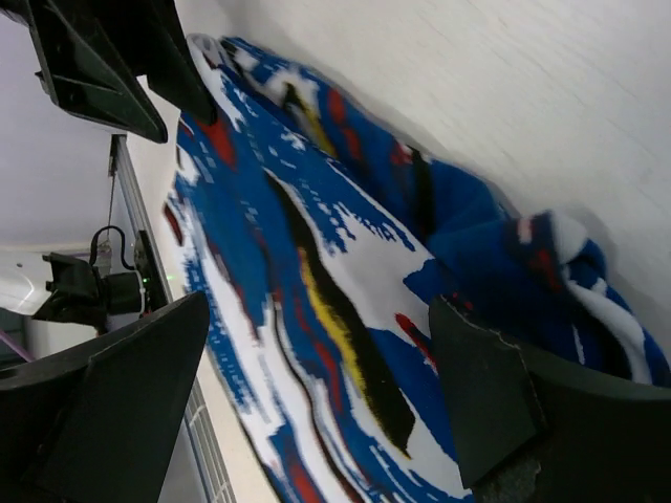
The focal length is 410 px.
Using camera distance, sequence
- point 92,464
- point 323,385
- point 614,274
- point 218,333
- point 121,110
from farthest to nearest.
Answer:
1. point 218,333
2. point 121,110
3. point 323,385
4. point 614,274
5. point 92,464

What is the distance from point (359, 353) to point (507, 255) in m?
0.076

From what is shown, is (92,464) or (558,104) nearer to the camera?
(92,464)

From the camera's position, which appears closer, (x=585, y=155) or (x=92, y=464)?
(x=92, y=464)

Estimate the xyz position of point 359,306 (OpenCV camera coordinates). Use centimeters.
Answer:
(1.0, 2.1, 17.7)

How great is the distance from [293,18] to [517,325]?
260 mm

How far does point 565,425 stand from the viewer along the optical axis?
6.2 centimetres

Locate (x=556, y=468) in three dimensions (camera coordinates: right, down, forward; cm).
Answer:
(3.6, 3.4, 6.6)

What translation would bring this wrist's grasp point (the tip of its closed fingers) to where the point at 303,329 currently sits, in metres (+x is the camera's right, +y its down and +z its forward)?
(-0.011, 0.021, 0.068)

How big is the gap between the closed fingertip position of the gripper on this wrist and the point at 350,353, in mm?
46

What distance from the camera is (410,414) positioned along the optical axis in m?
0.161

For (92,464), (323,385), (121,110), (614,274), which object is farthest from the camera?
(121,110)

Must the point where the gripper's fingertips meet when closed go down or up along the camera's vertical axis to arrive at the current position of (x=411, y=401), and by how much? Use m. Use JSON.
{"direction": "down", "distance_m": 0.040}

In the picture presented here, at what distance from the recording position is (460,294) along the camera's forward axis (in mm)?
152

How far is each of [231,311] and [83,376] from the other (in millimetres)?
227

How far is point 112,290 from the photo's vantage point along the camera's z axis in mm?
583

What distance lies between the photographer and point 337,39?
253 millimetres

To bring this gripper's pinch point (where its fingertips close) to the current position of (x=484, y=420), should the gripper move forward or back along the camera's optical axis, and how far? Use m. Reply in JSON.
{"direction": "back", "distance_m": 0.053}

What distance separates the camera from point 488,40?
0.573 ft

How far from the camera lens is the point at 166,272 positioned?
573mm

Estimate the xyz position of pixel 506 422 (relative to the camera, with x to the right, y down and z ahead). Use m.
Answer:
(0.035, 0.034, 0.083)

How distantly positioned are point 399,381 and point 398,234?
0.059 m

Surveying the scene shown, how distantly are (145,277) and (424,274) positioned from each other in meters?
0.573

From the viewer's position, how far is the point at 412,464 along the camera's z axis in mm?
163

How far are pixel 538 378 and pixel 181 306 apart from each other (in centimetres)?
9.8

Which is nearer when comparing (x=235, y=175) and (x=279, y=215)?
(x=279, y=215)

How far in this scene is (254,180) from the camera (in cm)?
25.0
